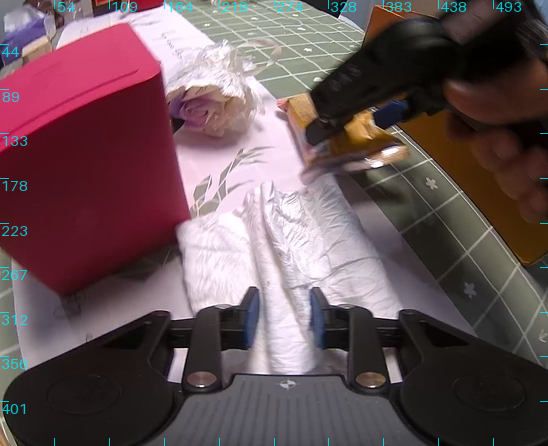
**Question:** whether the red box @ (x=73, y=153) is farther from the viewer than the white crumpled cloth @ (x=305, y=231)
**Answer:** No

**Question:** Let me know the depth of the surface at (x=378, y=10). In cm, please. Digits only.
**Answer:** 23.0

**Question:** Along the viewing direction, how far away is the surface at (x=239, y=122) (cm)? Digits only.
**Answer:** 24.4

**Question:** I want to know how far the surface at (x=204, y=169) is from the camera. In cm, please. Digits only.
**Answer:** 22.3

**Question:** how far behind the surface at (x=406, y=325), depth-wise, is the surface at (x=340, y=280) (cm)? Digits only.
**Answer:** 7.6

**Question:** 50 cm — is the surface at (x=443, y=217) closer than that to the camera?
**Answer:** Yes

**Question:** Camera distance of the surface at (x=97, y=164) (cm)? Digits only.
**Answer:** 10.9

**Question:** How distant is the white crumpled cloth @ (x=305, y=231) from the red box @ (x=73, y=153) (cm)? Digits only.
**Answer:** 13.4

